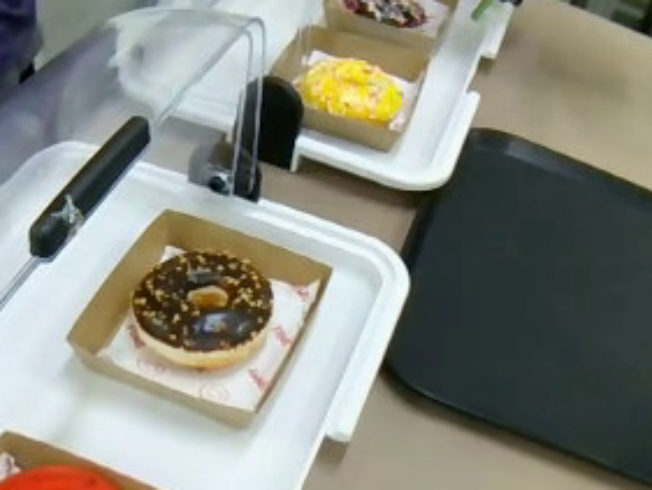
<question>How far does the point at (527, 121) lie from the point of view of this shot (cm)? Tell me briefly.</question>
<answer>I'd say 85.4 centimetres.</answer>
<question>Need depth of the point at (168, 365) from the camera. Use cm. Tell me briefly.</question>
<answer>Looks like 52.3 centimetres.</answer>
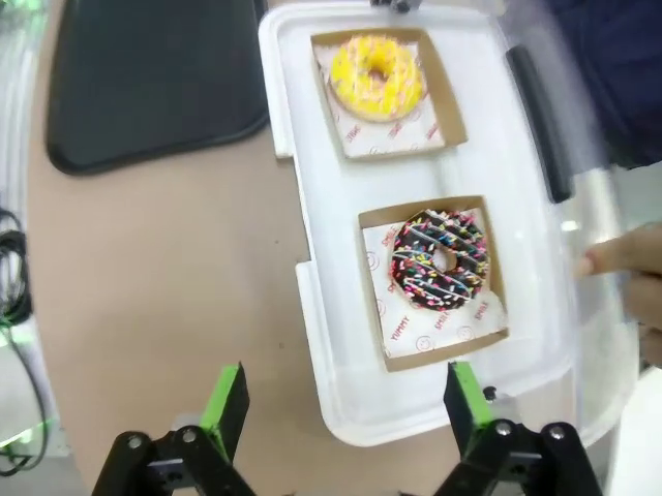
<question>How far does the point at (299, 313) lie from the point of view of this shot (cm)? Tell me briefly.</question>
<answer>I'd say 33.4 centimetres.</answer>
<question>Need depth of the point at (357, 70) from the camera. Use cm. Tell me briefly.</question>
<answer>Looks like 31.5 centimetres.</answer>
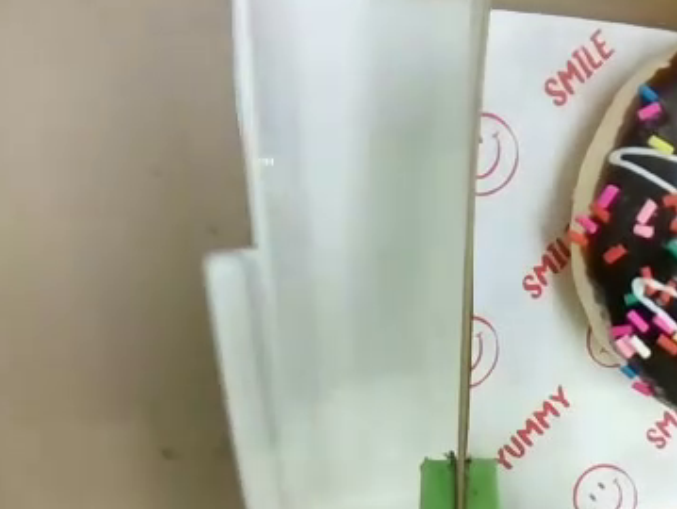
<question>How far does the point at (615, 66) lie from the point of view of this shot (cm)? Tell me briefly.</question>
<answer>I'd say 14.8 centimetres.</answer>
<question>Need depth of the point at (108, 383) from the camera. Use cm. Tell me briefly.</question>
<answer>Looks like 21.7 centimetres.</answer>
